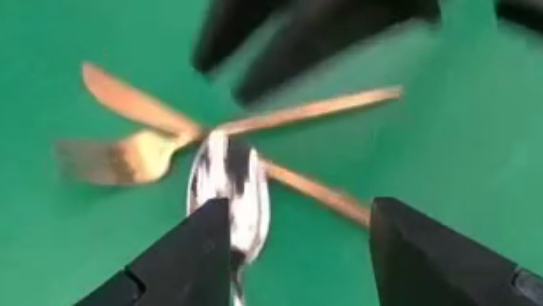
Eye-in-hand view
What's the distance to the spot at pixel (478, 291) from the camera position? 7.1 cm.
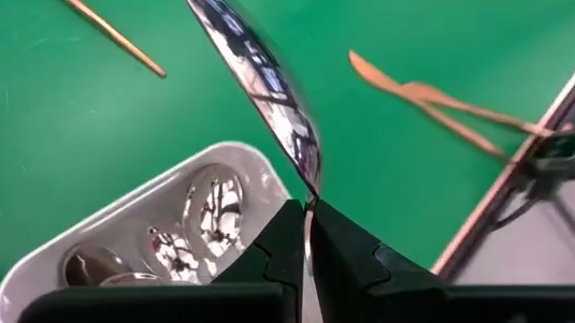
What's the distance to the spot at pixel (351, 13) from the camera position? 32.8 cm.
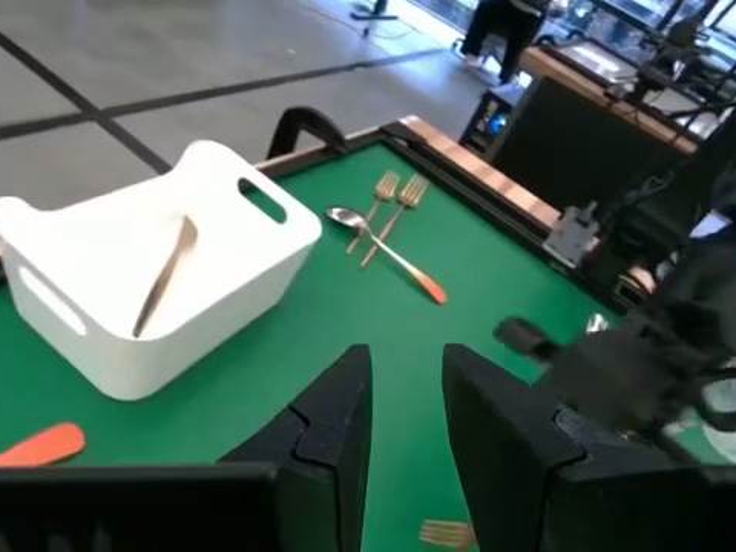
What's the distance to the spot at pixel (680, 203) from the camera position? 56.5 cm.
